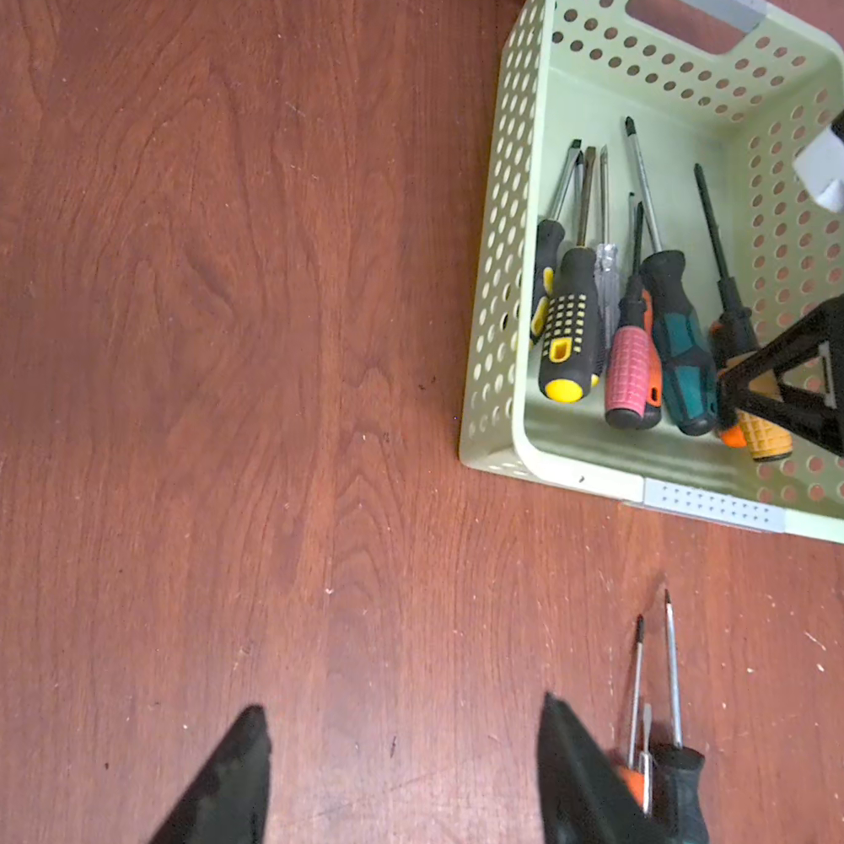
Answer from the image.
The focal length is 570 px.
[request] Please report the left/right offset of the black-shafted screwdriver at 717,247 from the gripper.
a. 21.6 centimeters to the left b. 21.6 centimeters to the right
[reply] b.
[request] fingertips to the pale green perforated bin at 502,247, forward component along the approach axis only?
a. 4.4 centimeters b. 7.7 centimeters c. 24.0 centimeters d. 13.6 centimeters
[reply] c.
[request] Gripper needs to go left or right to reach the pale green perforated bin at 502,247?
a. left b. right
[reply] b.
